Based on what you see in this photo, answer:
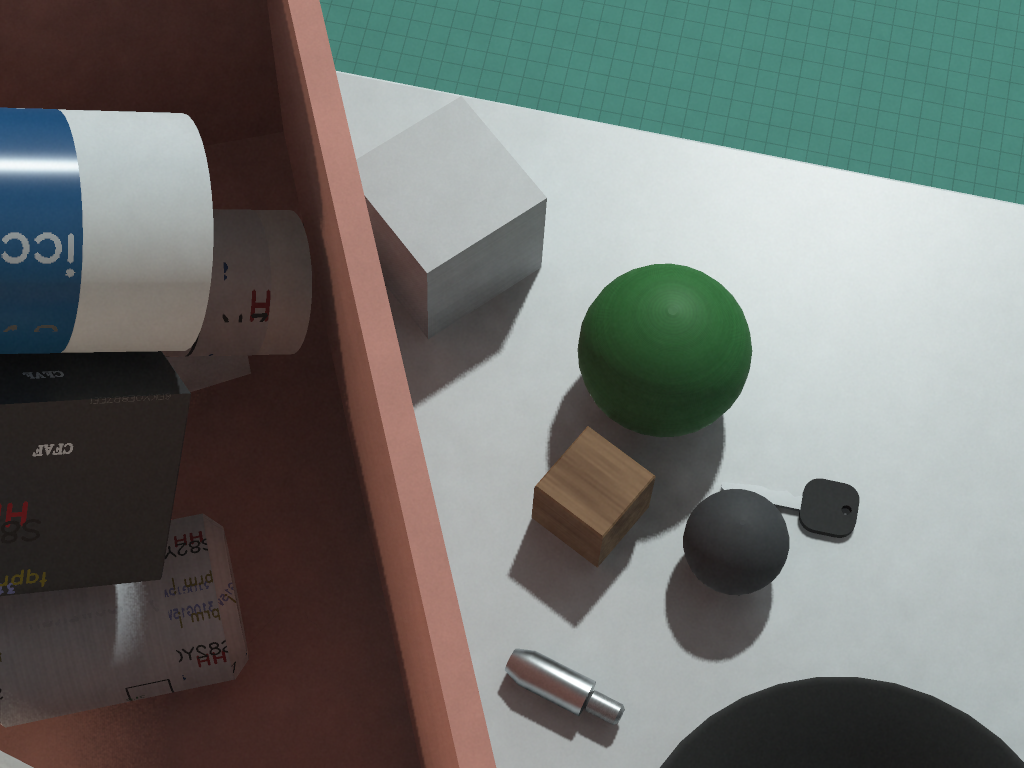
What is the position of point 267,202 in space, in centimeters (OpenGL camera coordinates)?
(-10.0, 7.4, -90.0)

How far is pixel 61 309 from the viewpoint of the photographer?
65.9 cm

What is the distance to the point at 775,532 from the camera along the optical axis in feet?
2.656

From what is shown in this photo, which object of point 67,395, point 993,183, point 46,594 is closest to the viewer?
point 67,395

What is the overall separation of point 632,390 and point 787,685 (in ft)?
0.401

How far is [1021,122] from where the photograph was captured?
1.718m

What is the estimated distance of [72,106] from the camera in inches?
33.97

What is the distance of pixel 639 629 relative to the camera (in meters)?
0.829

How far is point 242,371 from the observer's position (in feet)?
2.733

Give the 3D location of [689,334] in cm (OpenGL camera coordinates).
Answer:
(6.6, 1.8, -81.0)

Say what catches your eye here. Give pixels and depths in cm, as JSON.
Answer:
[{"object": "block", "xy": [592, 496], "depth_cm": 81.7}]

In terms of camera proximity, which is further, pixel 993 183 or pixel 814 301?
pixel 993 183

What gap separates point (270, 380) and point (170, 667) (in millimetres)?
142

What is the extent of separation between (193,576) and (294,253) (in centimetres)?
11.9

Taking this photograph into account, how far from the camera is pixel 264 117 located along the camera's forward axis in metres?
0.901

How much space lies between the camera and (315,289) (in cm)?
88.3

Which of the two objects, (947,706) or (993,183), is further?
(993,183)

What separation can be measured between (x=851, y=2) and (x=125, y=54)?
1.030 m
